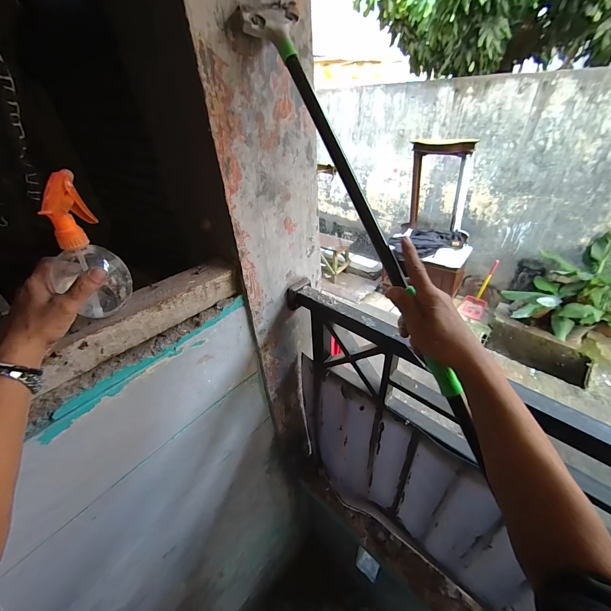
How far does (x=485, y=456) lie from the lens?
327 millimetres

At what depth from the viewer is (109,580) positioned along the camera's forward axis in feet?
1.970

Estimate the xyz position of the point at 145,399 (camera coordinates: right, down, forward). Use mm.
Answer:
(-278, 163, 495)

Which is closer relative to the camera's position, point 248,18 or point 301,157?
point 248,18

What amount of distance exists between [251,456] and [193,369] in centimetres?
43.8

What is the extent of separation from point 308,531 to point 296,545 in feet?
0.308

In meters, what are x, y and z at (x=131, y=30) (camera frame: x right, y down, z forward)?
(-0.303, -0.479, 0.495)

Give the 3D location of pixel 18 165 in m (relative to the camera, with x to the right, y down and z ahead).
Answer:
(-0.411, -0.201, 0.407)

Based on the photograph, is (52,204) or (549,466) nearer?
(549,466)

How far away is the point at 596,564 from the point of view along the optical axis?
0.249 meters

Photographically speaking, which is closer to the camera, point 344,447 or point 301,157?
point 301,157

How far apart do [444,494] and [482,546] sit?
0.133 meters

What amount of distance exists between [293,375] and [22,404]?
0.580 meters

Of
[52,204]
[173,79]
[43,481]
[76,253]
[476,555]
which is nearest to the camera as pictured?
[52,204]

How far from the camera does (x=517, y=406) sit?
297mm

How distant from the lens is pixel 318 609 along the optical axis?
1410 millimetres

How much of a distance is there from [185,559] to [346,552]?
1.059m

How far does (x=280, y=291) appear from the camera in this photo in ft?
2.089

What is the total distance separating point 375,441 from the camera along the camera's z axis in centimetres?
72.0

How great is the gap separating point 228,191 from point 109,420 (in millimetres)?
418

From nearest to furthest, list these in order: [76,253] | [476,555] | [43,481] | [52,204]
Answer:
[52,204] → [76,253] → [43,481] → [476,555]

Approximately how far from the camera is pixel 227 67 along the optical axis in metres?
0.382

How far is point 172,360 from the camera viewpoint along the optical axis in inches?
20.03
